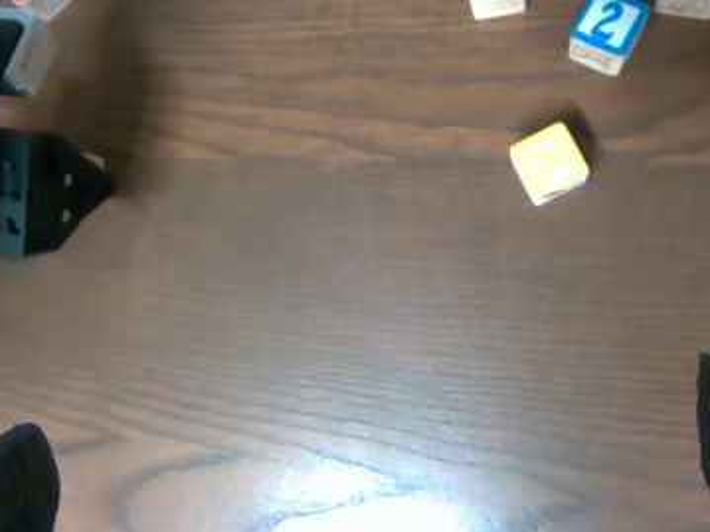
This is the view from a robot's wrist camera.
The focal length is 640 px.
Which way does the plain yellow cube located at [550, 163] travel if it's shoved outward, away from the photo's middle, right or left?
Right
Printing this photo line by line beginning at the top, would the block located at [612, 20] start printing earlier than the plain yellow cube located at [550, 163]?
Yes
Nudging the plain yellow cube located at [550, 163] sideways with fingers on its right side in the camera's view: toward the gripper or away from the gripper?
Toward the gripper
